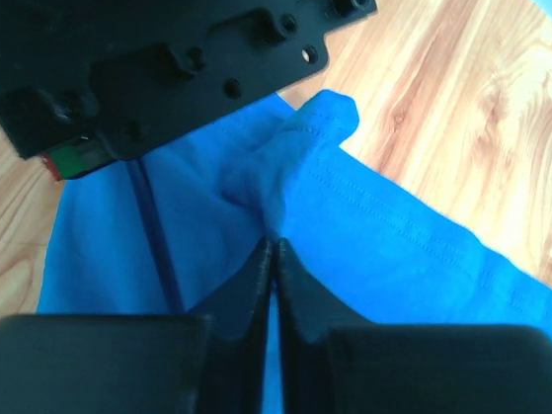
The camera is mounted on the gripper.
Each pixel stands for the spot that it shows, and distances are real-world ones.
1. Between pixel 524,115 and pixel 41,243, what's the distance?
about 268 mm
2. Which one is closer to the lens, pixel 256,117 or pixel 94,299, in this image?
pixel 94,299
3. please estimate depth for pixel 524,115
about 236 mm
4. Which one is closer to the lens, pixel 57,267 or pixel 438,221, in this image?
pixel 57,267
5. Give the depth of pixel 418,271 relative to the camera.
about 188 mm
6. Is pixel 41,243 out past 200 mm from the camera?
no
